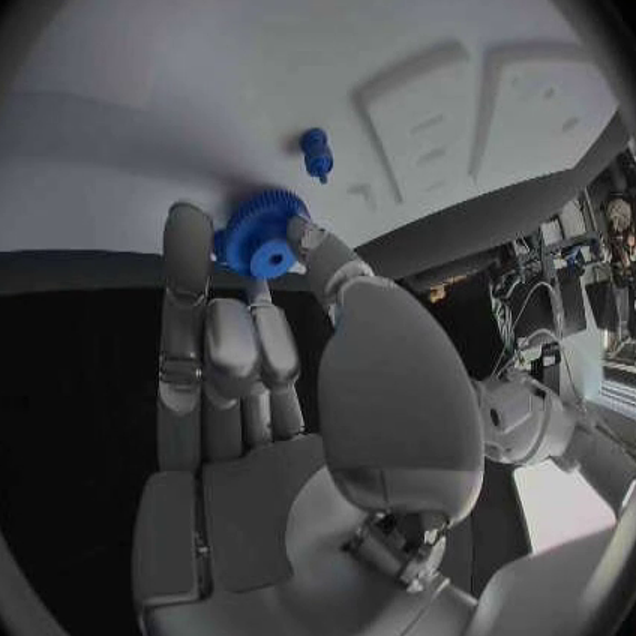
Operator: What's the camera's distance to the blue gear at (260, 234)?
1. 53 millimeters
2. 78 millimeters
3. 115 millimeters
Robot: 3.
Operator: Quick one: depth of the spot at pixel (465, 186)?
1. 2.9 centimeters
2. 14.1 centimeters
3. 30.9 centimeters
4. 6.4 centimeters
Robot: 2.
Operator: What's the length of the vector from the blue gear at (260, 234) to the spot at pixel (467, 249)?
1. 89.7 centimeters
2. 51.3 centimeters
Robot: 2.
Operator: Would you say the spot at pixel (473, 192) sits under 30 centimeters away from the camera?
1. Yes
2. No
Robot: 1.
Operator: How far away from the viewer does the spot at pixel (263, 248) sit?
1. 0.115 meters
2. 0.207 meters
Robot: 1.
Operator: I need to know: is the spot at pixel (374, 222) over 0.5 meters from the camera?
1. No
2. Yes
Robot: 1.
